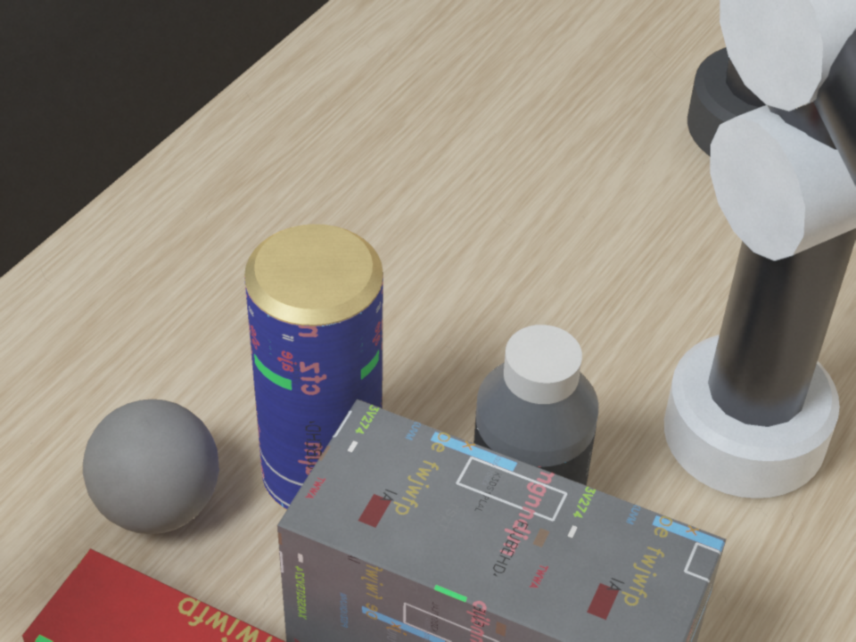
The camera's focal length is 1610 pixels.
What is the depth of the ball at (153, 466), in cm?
65.6
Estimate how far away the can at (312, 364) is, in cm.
64.4
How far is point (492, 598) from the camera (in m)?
0.563
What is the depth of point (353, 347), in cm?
61.6
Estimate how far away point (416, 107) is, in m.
0.880
